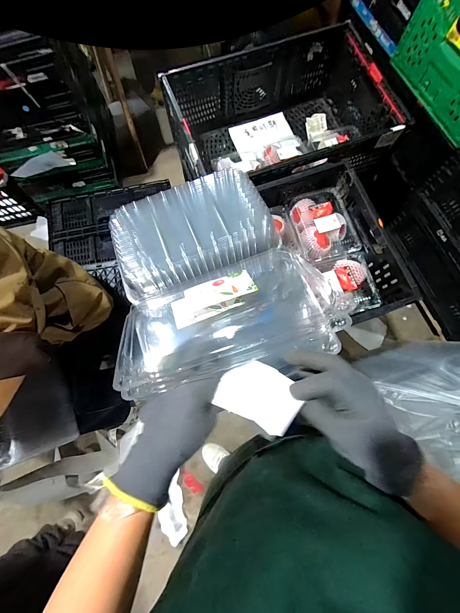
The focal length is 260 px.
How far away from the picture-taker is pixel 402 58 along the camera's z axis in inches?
34.99

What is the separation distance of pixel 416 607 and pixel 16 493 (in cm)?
149.8

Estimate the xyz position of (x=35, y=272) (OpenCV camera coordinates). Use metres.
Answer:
(-0.528, -0.092, 0.715)

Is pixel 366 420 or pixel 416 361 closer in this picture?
pixel 366 420

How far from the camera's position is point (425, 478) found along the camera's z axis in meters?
0.25

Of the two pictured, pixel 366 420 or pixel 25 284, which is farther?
pixel 25 284

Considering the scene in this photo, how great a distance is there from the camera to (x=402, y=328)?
4.176 ft

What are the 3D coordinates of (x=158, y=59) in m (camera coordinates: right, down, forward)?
(-0.386, -1.330, 1.419)

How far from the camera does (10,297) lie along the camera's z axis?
1.615 ft

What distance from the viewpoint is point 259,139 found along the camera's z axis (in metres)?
0.96

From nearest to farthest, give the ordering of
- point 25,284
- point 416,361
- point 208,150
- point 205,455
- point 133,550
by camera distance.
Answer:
point 133,550, point 25,284, point 416,361, point 208,150, point 205,455

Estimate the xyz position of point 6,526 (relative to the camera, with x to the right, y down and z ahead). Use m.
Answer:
(-0.938, 0.923, 1.105)

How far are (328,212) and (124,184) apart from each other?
1.23 metres

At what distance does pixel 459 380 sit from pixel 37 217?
6.047 ft

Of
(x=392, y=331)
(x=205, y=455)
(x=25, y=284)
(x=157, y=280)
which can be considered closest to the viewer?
(x=157, y=280)

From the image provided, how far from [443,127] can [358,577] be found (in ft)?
3.89

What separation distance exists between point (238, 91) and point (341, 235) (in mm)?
608

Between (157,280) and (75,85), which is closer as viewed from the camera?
(157,280)

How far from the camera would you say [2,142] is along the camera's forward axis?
1004mm

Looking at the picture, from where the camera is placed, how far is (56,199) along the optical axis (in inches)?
51.92

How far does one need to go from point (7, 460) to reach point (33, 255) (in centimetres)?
50.1

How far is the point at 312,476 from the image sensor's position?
0.30m

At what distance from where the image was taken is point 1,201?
1285 mm
